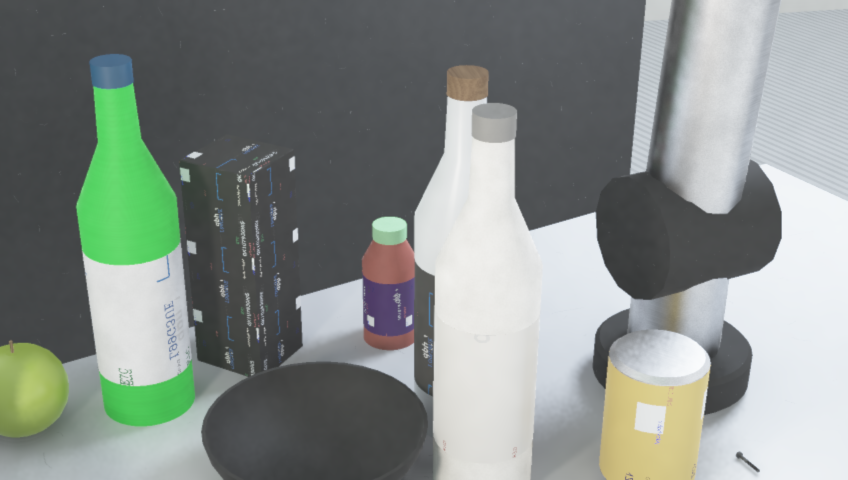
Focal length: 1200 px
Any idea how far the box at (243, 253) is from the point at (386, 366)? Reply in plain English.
It's about 17.2cm.
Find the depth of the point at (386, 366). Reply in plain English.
That's 107.2cm.
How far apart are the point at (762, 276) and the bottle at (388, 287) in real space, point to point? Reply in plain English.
About 40.9cm, straight-line.
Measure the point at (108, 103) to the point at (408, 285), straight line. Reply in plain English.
32.0cm or so.
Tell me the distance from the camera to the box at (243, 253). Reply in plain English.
It's 99.6cm away.
